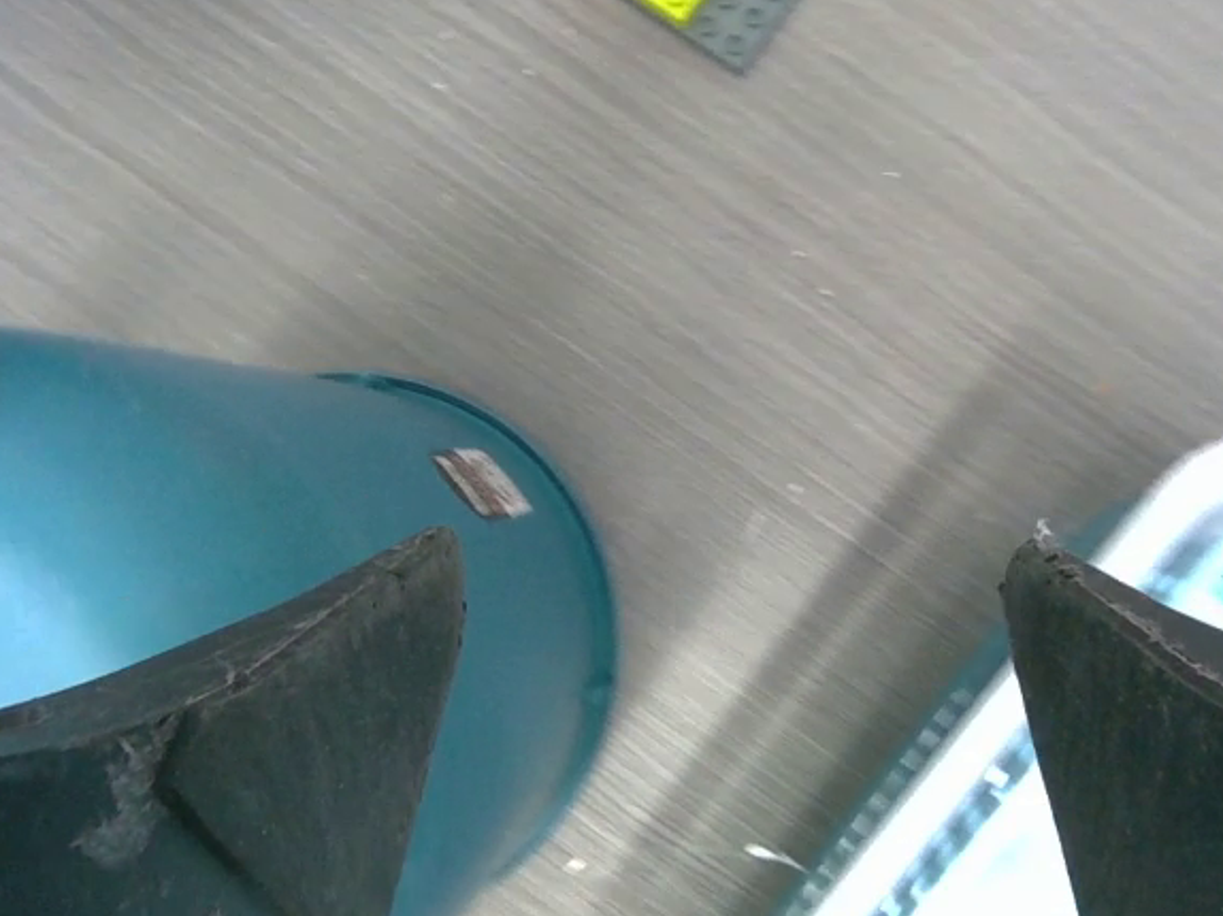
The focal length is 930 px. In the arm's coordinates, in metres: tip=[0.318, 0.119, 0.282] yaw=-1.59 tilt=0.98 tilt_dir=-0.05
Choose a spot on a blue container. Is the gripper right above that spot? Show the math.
Blue container: at (118, 493)
Where the gripper would land: (719, 545)
Gap right in the image ≈ -0.116 m
Gap up in the image ≈ 0.012 m
Image right, in the arm's axes = (cos(yaw), sin(yaw)) = (cos(-1.59), sin(-1.59)) = (-0.019, -1.000)
Image up, in the arm's axes = (-sin(yaw), cos(yaw)) = (1.000, -0.019)
Move = gap right × image right + gap up × image up = -0.116 × (-0.019, -1.000) + 0.012 × (1.000, -0.019) = (0.014, 0.116) m
New position = tip + move = (0.318, 0.119) + (0.014, 0.116) = (0.332, 0.235) m
Length of the move = √(0.014² + 0.116²) = 0.117 m
Lined up (within 0.02 m)? 0.117 ≥ 0.02, so no
